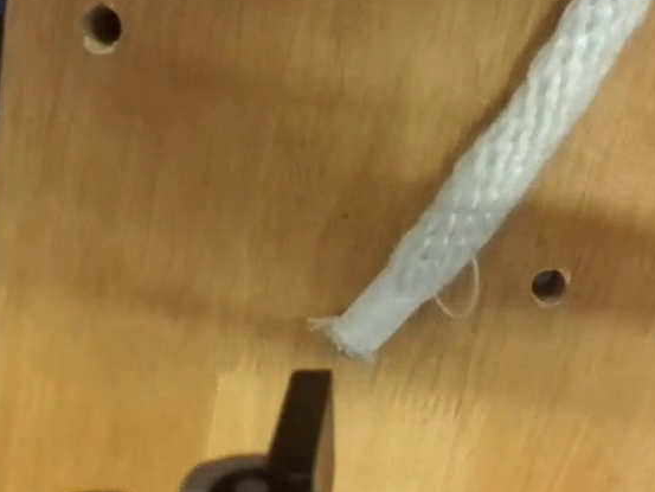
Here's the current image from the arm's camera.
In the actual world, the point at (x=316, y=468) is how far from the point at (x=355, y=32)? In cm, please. 12.8
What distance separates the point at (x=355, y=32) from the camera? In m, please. 0.221
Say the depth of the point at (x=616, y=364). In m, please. 0.237
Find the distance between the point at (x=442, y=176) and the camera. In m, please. 0.228
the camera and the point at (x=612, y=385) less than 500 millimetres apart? yes
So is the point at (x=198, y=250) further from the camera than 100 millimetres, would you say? yes
